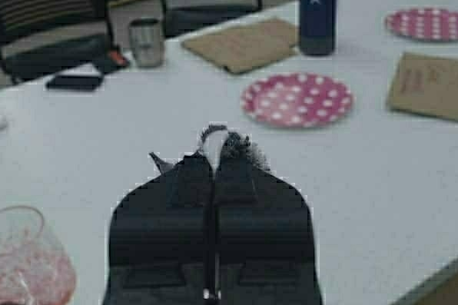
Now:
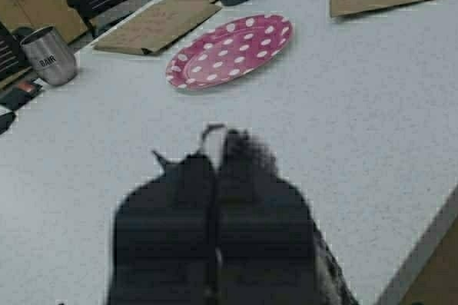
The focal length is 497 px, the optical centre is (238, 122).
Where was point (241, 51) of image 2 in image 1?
[305, 103]
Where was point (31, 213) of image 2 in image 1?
[110, 172]
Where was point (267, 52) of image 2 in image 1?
[326, 113]
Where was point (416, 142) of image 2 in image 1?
[417, 235]
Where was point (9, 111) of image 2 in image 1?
[98, 74]
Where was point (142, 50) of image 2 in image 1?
[223, 66]
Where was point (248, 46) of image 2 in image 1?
[312, 101]
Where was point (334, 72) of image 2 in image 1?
[374, 154]
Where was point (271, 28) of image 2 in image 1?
[335, 93]
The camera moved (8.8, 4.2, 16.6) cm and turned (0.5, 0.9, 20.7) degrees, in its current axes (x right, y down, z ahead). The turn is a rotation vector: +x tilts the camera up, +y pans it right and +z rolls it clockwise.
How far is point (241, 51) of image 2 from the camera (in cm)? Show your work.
Match in image 1: (305, 103)
Lens distortion: small
Without the rotation = (305, 103) rotated by (-0.5, -0.9, -20.7) degrees = (287, 86)
Parallax in x = 287 - 241 = 46 px
Pixels from centre = 287 - 238 = 49 px
Depth = (focal length · move right - pixels from centre · move ahead) / parallax = (497 · 8.8 - 49 · 16.6) / 46 = (4373.6 - 813.4) / 46 = 3560.2 / 46 = 77.4 cm
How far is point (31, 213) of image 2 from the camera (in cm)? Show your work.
Match in image 1: (110, 172)
Lens distortion: small
Without the rotation = (110, 172) rotated by (-0.5, -0.9, -20.7) degrees = (129, 220)
Parallax in x = 129 - 31 = 98 px
Pixels from centre = 129 - 238 = -109 px
Depth = (focal length · move right - pixels from centre · move ahead) / parallax = (497 · 8.8 - (-109) · 16.6) / 98 = (4373.6 - (-1809.4)) / 98 = 6183 / 98 = 63.1 cm
